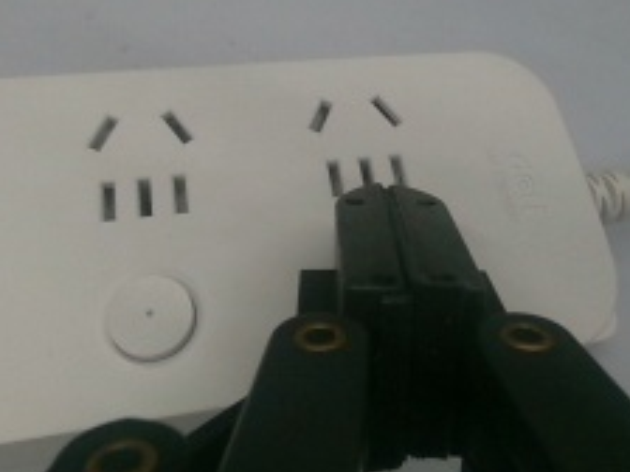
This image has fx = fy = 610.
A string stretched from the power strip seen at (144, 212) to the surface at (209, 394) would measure 1.5 inches.
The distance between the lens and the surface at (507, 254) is 4.8 inches.
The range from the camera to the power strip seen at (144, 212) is 4.6 inches.
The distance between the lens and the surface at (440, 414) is 3.2 inches.
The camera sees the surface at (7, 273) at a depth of 4.2 inches.
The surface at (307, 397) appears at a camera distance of 2.5 inches.
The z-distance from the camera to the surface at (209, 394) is 4.1 inches.
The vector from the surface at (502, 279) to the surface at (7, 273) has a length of 3.6 inches.
